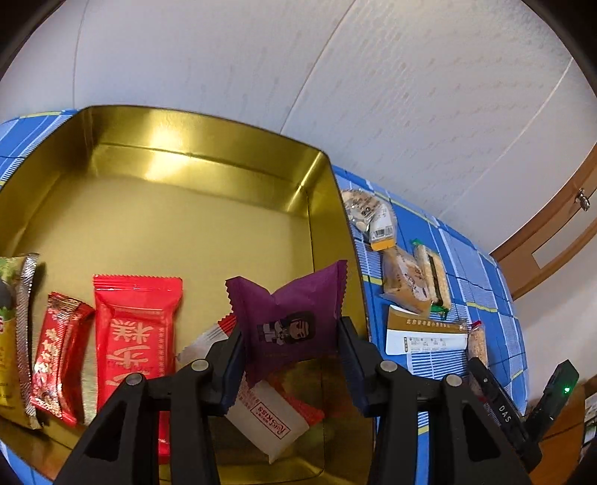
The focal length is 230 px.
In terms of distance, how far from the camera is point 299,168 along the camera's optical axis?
0.226 metres

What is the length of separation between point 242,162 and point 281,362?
195 millimetres

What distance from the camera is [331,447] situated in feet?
0.361

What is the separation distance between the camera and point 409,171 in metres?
0.358

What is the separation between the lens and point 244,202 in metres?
0.202

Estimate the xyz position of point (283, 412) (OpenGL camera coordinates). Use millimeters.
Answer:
(-6, -83, -106)

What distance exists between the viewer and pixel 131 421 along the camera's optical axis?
0.043 metres

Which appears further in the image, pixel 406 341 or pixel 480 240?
pixel 480 240

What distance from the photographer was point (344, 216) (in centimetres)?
16.3

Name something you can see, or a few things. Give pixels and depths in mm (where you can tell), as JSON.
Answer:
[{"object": "small red packet", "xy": [56, 354]}, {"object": "large red packet", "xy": [134, 336], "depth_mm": 99}, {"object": "gold tin box", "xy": [194, 224], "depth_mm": 169}, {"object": "purple snack packet", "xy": [287, 317], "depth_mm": 105}, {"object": "white packet", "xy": [269, 422], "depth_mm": 101}]

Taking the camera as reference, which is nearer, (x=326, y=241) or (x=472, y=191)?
(x=326, y=241)

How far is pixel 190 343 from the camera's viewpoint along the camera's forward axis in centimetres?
12.3

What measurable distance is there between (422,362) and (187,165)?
30.7 centimetres

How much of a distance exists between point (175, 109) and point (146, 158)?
0.057 m

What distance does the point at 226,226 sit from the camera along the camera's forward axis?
180 mm

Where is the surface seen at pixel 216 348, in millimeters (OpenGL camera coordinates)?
(-32, -36, -87)

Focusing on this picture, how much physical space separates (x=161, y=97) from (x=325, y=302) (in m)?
0.351

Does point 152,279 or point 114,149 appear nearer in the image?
point 152,279
